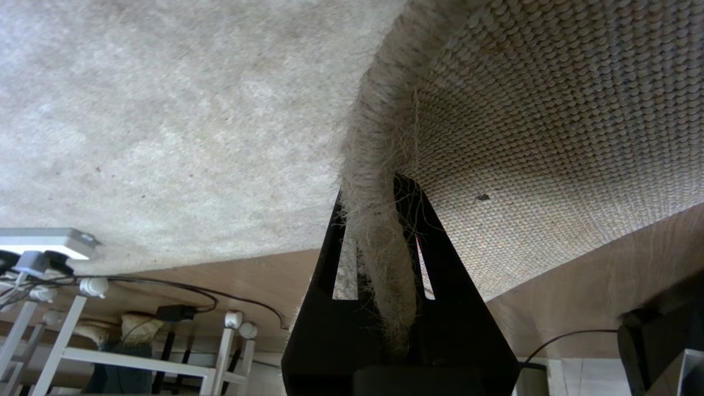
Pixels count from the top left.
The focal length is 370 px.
Prompt: At what distance from the camera does point (79, 88) appear in centimetres? Roughly is fine. Just the number.
Response: 30

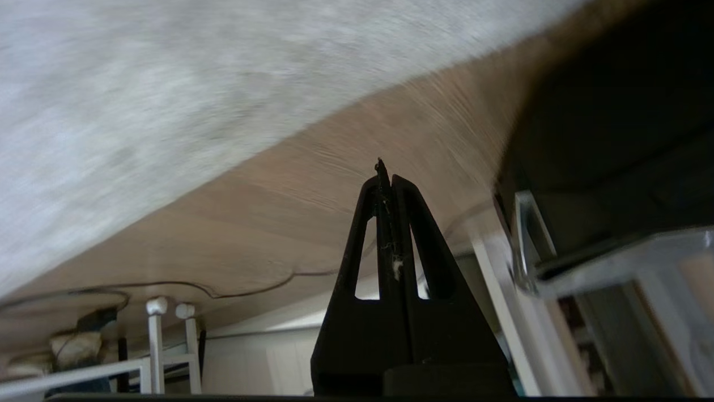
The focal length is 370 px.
Prompt: At what distance from the camera does point (554, 203) appear in centimetres? Roughly is fine. Just the number.
Response: 48

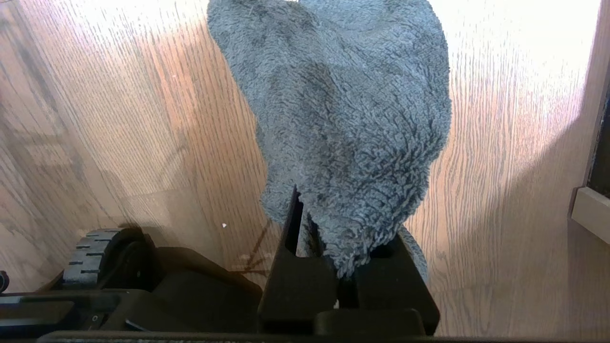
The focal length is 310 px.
Prompt: At what distance from the camera does point (442, 300) appear in centimetres? Roughly is fine. Just the number.
Response: 61

